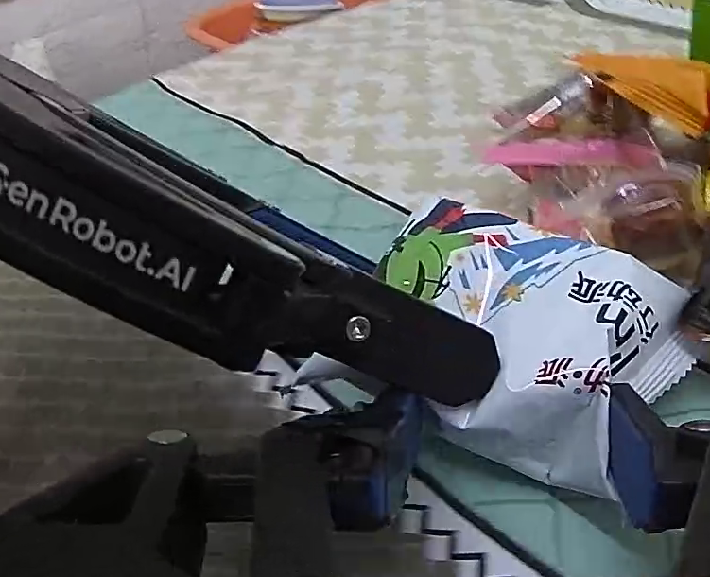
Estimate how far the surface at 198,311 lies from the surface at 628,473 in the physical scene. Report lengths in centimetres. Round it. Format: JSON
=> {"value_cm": 7}
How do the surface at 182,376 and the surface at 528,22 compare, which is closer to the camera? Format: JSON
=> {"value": "surface at 182,376"}
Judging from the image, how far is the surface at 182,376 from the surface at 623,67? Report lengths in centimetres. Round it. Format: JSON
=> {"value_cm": 19}
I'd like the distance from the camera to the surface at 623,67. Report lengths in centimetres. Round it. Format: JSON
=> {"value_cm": 24}
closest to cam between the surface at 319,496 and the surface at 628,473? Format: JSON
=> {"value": "surface at 319,496"}
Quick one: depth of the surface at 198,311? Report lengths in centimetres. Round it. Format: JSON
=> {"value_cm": 10}
